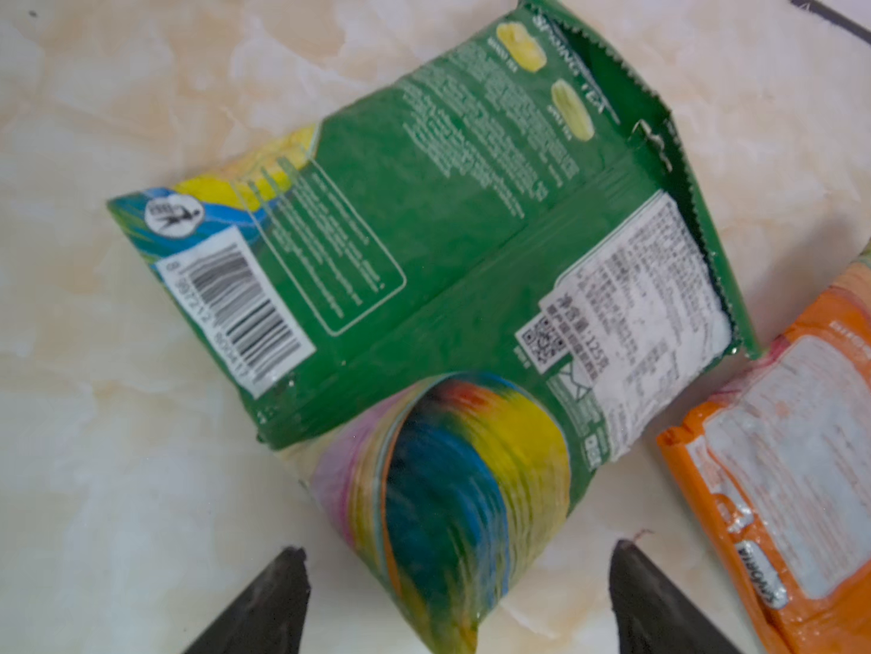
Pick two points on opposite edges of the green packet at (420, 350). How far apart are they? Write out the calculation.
Real size: about 13.8 cm
Opposite edges: (274, 448), (690, 172)
Size in pixels = sqrt((690 - 274)^2 + (448 - 172)^2) = 499 px
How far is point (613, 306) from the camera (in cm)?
10.9
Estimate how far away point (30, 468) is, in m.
0.098
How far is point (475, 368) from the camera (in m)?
0.096
